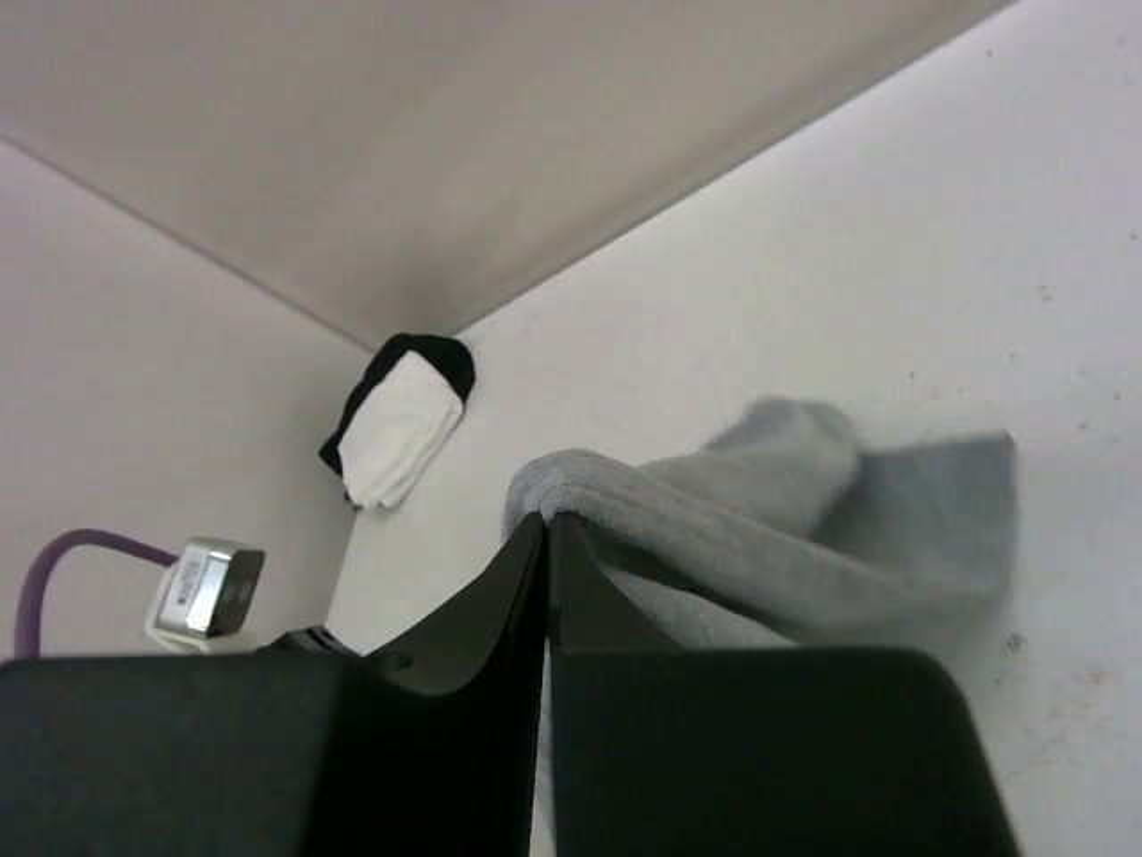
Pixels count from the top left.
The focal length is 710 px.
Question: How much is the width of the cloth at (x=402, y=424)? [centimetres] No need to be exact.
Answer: 17cm

